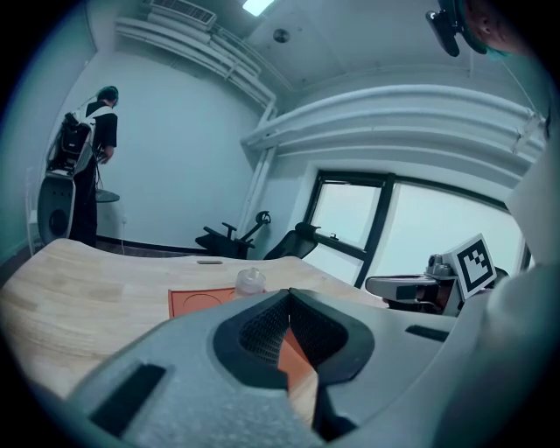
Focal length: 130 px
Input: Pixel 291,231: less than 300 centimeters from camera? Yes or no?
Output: Yes
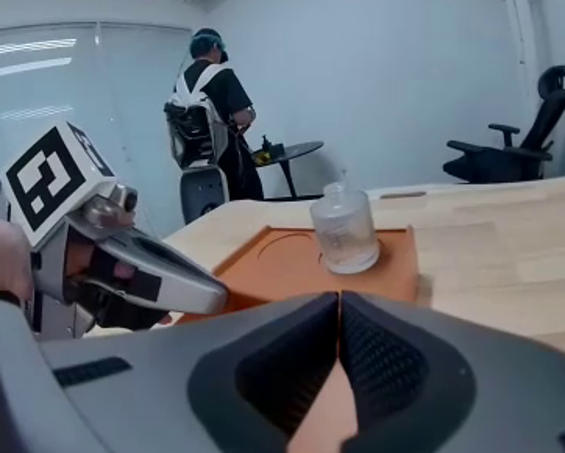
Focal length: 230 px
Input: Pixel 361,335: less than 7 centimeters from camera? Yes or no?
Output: No
